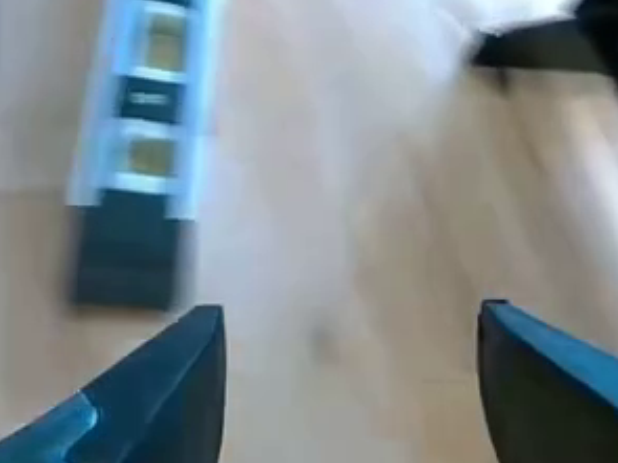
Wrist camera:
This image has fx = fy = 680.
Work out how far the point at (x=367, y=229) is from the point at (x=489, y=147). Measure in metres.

About 0.084 m, straight-line.

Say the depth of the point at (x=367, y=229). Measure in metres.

Roughly 0.280 m.

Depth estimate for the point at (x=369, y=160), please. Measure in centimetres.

Around 29.7 cm.

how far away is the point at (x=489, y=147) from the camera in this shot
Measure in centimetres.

32.3 cm or so.

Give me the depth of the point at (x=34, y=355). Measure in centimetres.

Looks like 21.7 cm.

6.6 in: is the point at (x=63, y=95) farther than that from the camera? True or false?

true

